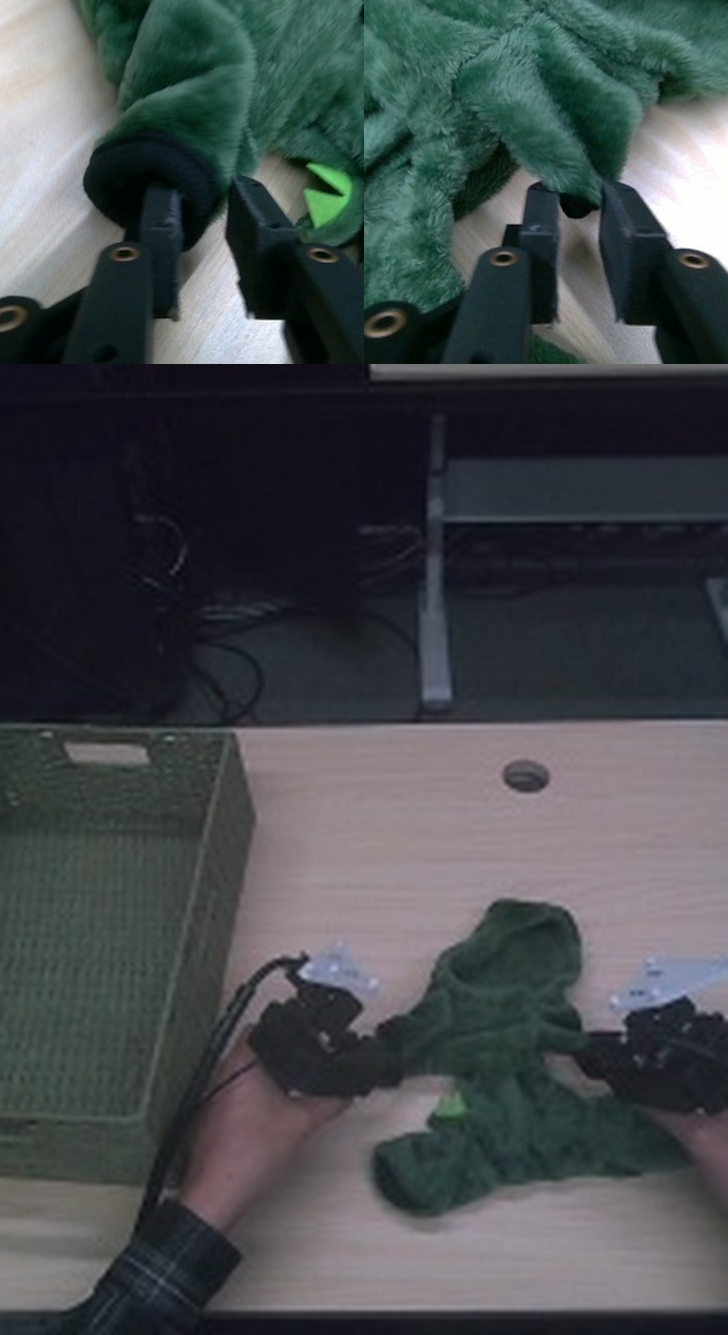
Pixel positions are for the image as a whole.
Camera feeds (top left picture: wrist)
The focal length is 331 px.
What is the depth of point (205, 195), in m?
0.09
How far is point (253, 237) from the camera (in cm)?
7.5
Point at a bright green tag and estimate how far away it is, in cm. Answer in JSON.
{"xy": [326, 199], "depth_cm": 12.2}
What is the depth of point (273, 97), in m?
0.11
